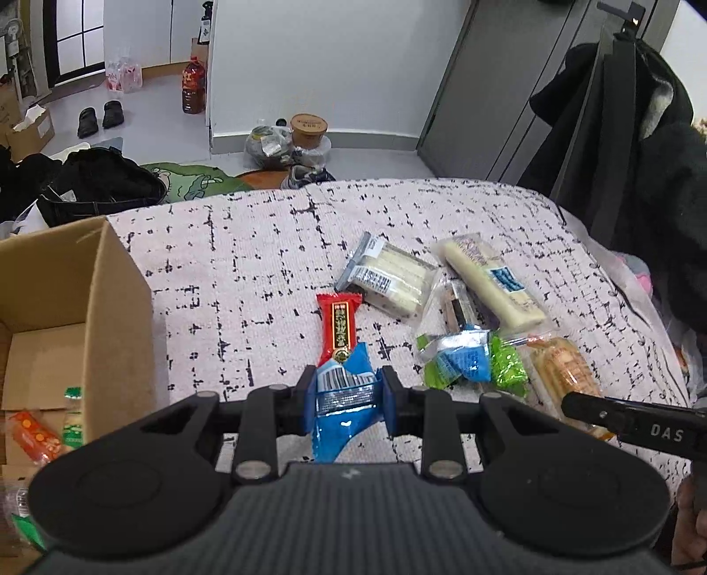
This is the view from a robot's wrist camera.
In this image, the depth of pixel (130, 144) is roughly 108.4 cm.
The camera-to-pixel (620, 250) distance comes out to 35.4 cm.
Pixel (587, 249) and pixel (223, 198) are 48.4 cm apart.
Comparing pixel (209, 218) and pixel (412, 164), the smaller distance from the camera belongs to pixel (209, 218).
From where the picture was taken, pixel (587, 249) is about 38.5 cm away.
